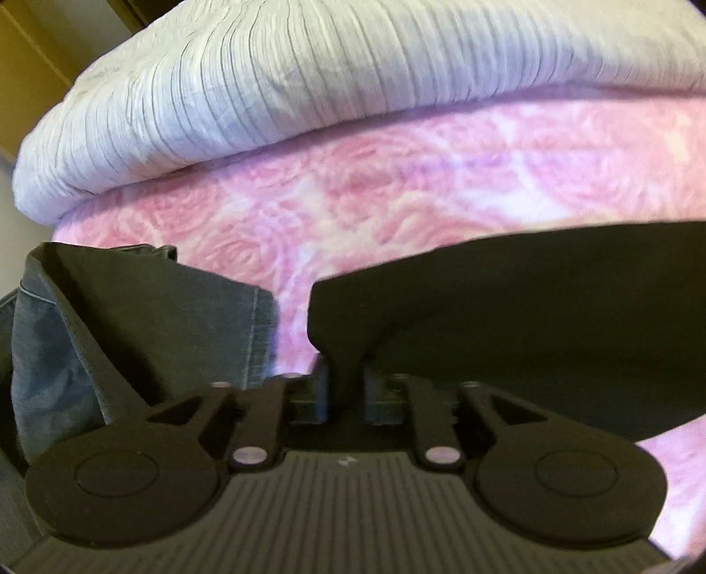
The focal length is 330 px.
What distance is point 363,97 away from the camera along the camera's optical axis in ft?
0.79

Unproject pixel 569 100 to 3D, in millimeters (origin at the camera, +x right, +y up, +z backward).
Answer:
(206, 179, -219)

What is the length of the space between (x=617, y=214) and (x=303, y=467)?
0.26 metres

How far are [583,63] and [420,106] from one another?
0.18 meters

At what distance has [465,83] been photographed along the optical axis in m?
0.23

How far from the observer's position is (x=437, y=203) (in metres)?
0.22

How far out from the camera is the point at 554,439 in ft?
0.20

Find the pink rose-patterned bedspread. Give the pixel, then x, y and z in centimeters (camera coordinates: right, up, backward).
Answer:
[353, 189], at (0.1, 7.4, -23.5)

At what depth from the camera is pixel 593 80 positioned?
8.13 inches

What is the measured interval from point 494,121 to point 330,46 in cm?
14.8

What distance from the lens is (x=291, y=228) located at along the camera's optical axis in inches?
9.33

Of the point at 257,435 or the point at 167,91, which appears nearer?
the point at 257,435

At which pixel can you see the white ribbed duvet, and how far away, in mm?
(309, 79), 227 mm

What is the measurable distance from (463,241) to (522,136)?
0.12m

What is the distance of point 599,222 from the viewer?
7.16 inches

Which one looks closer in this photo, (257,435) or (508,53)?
(257,435)

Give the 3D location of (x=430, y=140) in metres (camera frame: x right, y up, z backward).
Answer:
(0.062, 0.118, -0.236)

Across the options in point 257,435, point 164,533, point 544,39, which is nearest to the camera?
point 164,533

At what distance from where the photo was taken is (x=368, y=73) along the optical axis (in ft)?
0.74
